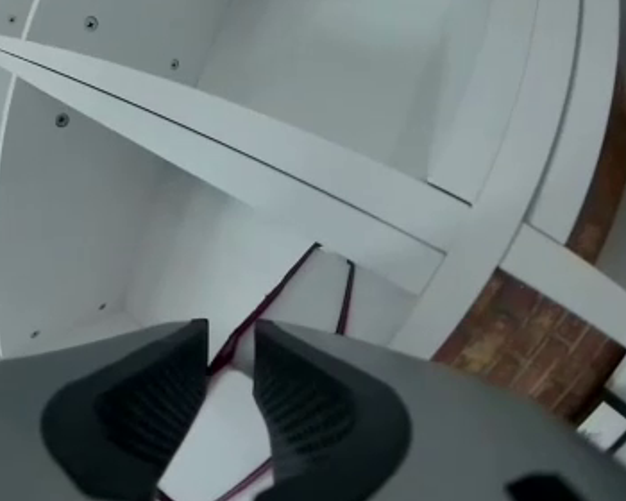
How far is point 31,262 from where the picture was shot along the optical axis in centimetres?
21.2

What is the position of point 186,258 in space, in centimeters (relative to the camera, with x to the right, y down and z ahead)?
(-18.9, 1.8, 38.6)

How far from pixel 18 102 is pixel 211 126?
22.1 cm

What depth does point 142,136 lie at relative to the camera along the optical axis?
0.091m

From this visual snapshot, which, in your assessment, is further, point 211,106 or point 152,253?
point 152,253

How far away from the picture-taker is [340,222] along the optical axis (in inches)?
3.32

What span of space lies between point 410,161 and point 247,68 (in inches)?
9.18

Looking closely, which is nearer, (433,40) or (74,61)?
(74,61)

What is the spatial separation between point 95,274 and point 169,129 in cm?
37.6

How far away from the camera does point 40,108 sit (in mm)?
138

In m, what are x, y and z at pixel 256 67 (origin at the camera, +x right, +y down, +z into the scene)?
(-0.062, -0.234, 0.292)

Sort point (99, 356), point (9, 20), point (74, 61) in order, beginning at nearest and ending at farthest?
point (99, 356)
point (74, 61)
point (9, 20)

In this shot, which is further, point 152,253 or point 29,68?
point 152,253

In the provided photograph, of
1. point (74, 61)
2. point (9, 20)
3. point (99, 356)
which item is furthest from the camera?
point (9, 20)

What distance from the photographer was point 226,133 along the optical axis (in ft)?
0.275

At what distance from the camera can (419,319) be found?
88 millimetres

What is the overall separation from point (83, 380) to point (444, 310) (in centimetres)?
10.2

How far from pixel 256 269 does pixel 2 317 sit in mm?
345

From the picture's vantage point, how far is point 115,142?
24.2cm

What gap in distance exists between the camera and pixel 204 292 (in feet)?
1.290

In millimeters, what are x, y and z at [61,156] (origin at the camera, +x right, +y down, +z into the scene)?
(-252, -87, 186)

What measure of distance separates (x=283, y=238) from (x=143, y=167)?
0.219 m

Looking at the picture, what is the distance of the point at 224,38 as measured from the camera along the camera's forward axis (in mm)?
285
